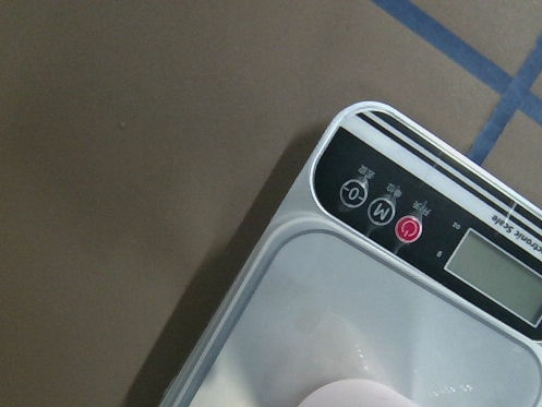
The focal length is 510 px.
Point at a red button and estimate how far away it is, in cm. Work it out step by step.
Pixel: (409, 228)
Edges: (399, 238), (418, 219)
Size in the image = √((418 − 399)² + (238 − 219)²) = 27 px
Actual size ≈ 1.2 cm
Depth = focal length × actual size ÷ size in the image = 510 × 1.2 ÷ 27 = 22.7 cm
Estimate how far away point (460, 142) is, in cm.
23.8
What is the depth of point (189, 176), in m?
0.226
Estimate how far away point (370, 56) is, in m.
0.227
